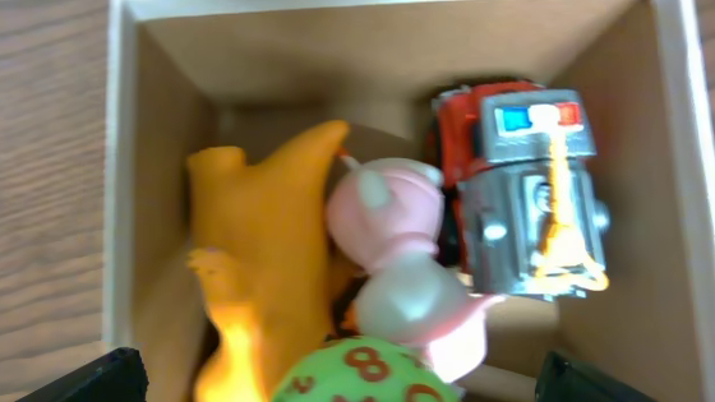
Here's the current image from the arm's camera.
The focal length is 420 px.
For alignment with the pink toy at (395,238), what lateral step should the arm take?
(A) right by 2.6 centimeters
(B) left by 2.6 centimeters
(A) right by 2.6 centimeters

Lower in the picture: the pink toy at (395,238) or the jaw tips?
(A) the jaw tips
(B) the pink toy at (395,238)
(A) the jaw tips

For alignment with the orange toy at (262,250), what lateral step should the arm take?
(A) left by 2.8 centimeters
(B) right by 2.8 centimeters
(A) left by 2.8 centimeters

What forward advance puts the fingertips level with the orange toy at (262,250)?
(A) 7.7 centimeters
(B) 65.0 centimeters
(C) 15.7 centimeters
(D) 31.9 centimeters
(A) 7.7 centimeters

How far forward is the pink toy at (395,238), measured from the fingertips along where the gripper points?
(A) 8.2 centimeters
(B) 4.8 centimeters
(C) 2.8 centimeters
(A) 8.2 centimeters

